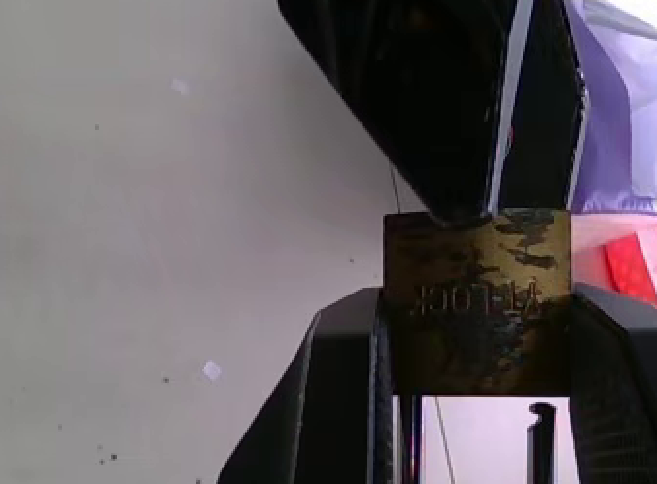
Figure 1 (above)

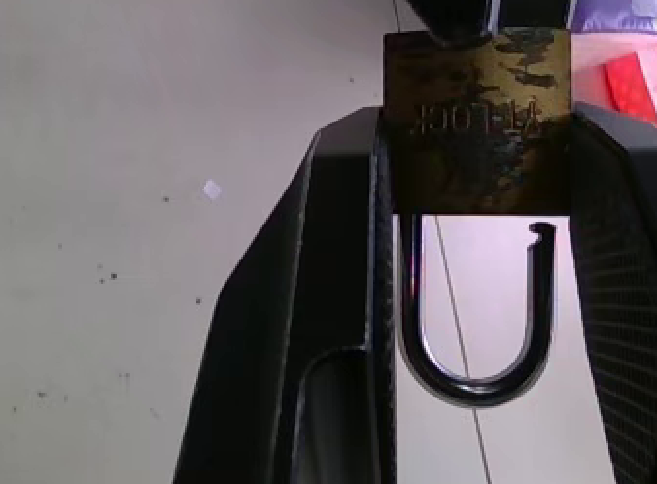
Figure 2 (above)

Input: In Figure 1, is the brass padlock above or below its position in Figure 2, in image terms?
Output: Below.
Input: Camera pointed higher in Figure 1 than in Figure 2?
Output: Yes.
